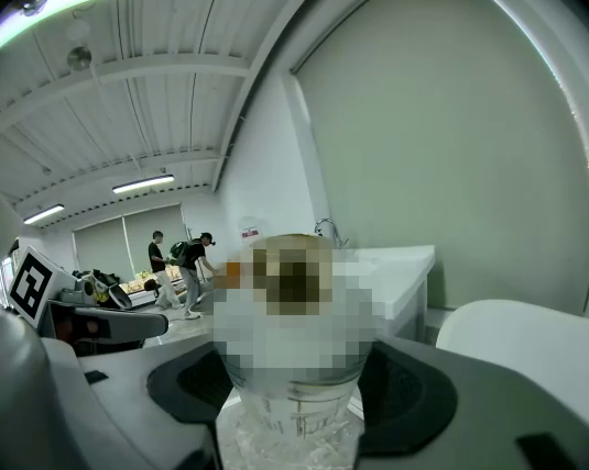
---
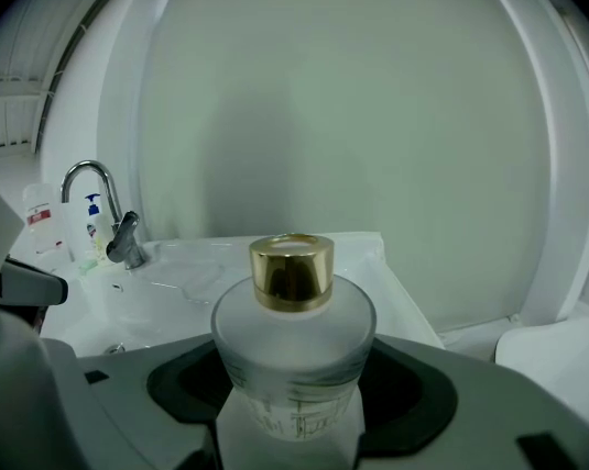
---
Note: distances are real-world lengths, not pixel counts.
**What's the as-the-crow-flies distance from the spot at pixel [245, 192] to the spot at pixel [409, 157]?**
Approx. 0.40 m.

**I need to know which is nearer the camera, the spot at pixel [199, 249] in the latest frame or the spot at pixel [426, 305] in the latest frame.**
The spot at pixel [199, 249] in the latest frame.

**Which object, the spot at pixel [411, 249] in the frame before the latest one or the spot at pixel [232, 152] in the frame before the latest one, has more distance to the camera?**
The spot at pixel [232, 152] in the frame before the latest one.

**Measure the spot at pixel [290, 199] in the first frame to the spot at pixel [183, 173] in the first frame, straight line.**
Approx. 3.68 m.

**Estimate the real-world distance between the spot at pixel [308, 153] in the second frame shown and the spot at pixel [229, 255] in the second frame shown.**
Approx. 0.28 m.

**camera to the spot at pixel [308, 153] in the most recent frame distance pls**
Approx. 0.37 m.

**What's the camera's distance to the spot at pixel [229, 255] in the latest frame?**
Approx. 0.29 m.

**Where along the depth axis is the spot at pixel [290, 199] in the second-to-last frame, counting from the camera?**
Approx. 1.52 m.

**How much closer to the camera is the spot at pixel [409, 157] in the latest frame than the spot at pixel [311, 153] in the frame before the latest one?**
1.02 m.

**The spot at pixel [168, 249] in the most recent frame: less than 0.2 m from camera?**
Nope.

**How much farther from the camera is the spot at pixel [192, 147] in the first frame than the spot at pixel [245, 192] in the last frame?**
2.38 m.

